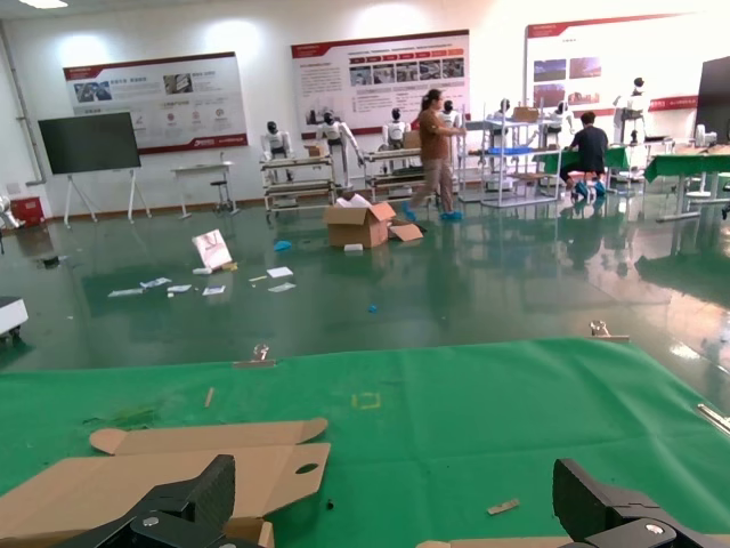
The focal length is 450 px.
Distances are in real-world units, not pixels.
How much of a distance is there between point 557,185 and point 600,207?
1.979ft

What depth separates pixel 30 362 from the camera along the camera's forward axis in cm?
249.3

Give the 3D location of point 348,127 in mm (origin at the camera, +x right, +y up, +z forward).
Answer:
(-281, 2202, 6578)

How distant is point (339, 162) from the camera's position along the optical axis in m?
6.621

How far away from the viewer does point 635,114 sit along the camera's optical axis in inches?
238.38

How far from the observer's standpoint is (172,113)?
6.245 metres

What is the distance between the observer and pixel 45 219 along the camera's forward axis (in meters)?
6.409

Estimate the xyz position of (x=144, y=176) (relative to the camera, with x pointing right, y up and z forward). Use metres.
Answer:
(-3.231, 1.455, 6.428)

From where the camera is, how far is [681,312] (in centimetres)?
273.8

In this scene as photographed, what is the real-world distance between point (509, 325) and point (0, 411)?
2.438m

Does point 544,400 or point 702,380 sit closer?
point 544,400

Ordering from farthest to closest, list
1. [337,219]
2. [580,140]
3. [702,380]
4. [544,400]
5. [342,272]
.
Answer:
[580,140] > [337,219] > [342,272] > [702,380] > [544,400]

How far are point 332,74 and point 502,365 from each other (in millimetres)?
6420

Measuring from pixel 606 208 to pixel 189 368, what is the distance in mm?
6026

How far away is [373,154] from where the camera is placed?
245.45 inches

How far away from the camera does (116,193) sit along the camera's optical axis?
6445 mm

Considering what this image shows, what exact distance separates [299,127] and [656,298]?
16.874 ft

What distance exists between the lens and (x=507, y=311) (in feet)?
9.386

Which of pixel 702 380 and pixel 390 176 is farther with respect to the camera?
pixel 390 176

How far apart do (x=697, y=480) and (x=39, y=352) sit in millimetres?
3154

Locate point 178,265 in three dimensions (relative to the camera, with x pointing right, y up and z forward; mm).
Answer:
(-1790, 109, 4222)

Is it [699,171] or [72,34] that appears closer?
[699,171]

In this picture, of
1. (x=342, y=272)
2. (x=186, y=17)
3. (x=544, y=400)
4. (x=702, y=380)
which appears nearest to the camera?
(x=544, y=400)
